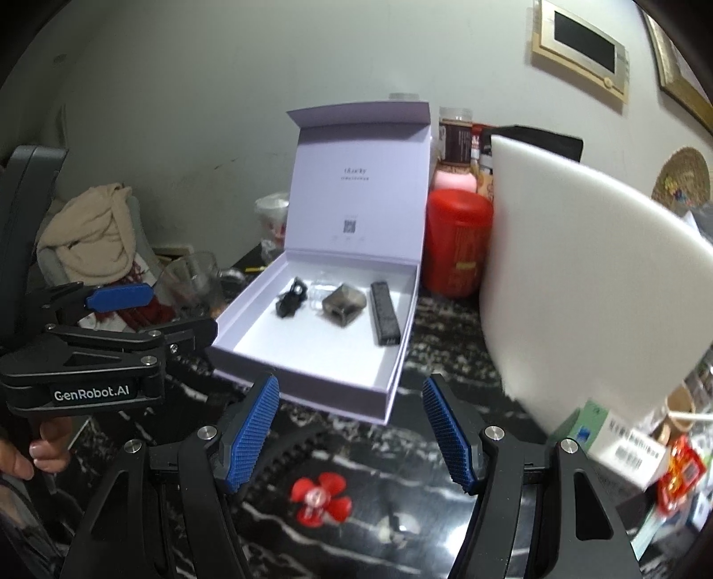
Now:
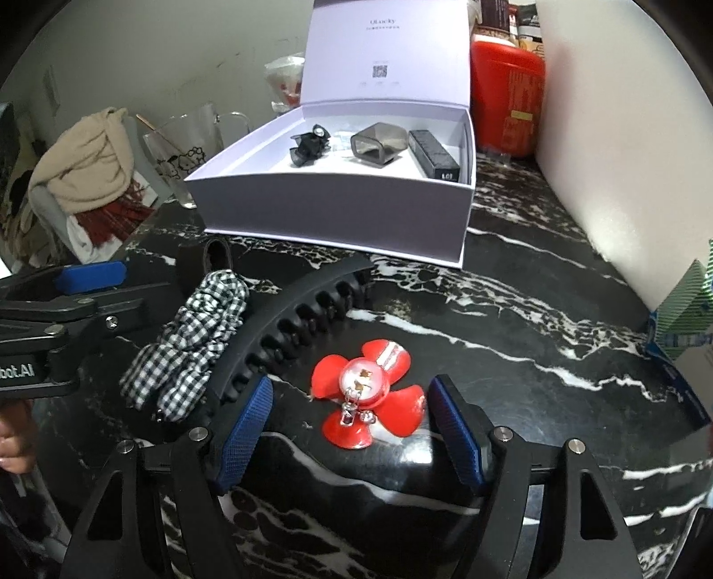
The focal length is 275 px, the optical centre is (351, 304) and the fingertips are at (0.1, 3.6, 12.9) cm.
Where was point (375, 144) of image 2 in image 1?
[339, 310]
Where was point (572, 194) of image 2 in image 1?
[495, 343]
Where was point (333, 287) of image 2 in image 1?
[303, 441]
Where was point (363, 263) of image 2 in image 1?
[321, 427]
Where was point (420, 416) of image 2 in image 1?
[349, 513]
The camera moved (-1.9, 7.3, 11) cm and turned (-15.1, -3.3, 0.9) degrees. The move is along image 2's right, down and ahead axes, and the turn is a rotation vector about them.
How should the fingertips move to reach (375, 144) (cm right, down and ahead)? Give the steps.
Match in image 1: (339, 310)
Lens distortion: too large to triangulate
Depth ≈ 23.9 cm
Right of the camera ≈ 2.4 cm
Down from the camera ≈ -15.8 cm
Offset = (right, down, depth) - fingertips = (2.4, -15.8, 23.9) - (0.1, 3.6, 12.9) = (2.3, -19.4, 11.0) cm
Between the fingers? no
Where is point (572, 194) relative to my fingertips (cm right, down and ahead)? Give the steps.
Match in image 1: (495, 343)
Lens distortion: too large to triangulate
Depth ≈ 18.6 cm
Right of the camera ≈ 21.5 cm
Down from the camera ≈ -10.6 cm
Offset = (right, down, depth) - fingertips = (21.5, -10.6, 18.6) - (0.1, 3.6, 12.9) = (21.4, -14.2, 5.7) cm
Between the fingers? no
